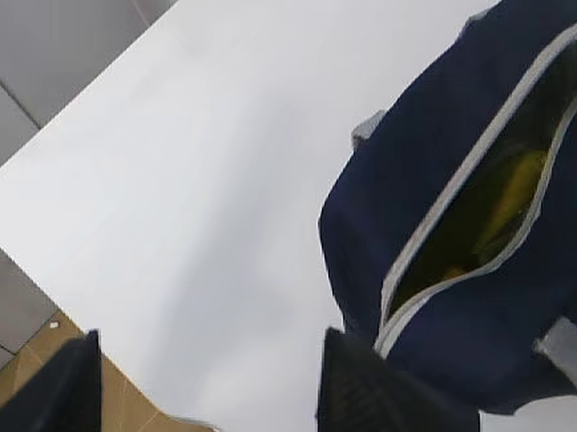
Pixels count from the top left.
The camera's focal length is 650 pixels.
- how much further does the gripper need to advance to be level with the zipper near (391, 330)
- 17.1 cm
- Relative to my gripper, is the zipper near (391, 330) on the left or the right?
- right
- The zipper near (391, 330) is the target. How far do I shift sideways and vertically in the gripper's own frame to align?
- right: 9.3 cm and down: 9.9 cm
